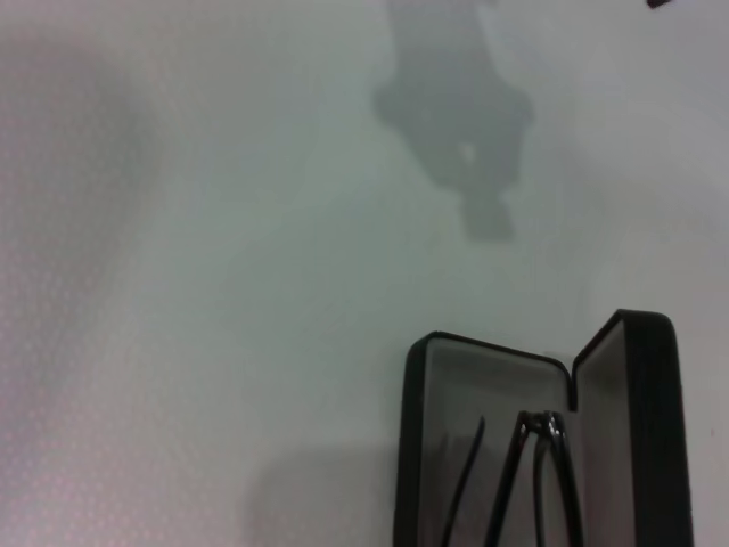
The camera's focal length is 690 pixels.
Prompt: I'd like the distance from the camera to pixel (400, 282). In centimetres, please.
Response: It's about 28.6 centimetres away.

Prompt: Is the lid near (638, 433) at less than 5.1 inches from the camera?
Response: no

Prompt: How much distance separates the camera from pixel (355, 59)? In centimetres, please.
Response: 31.1 centimetres.

